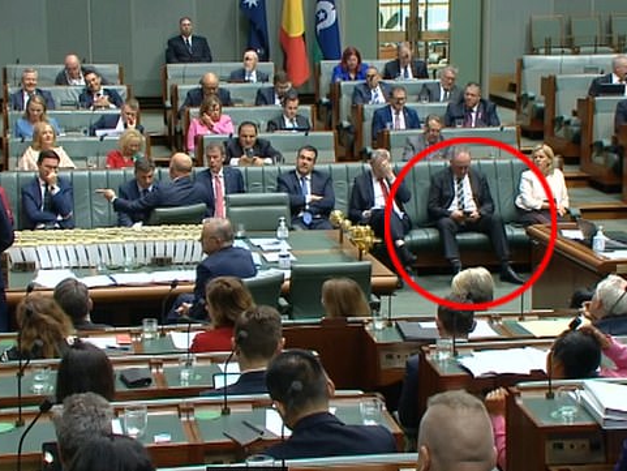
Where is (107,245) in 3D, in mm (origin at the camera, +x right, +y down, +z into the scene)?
(-1247, 63, 7873)

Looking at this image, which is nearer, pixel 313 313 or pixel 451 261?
pixel 313 313

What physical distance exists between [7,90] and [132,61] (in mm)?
3698

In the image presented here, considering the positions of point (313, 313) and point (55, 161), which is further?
point (55, 161)

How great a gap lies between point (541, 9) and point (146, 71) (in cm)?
557

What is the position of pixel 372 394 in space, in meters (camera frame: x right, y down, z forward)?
(0.22, 0.59, 4.83)

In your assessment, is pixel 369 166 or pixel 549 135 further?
pixel 549 135

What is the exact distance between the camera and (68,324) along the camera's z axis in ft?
18.1

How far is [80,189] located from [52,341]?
4.66 m

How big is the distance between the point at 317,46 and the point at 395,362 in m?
11.4

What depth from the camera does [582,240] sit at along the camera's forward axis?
338 inches

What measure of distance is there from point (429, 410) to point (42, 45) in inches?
570

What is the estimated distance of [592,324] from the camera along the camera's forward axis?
587cm

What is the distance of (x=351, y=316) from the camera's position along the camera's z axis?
6.27 meters

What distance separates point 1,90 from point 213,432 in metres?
13.1

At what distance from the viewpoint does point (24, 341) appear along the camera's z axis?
17.6ft

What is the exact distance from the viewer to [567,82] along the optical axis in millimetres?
13959

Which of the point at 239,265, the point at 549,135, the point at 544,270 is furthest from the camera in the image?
the point at 549,135

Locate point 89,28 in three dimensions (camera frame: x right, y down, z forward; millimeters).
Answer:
(-2929, -2708, 16980)

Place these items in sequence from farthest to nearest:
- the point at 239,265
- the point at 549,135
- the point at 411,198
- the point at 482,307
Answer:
the point at 549,135 > the point at 411,198 > the point at 239,265 > the point at 482,307

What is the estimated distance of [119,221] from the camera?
9.72m

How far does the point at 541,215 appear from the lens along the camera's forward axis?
1043cm

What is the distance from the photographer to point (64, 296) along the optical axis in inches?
233
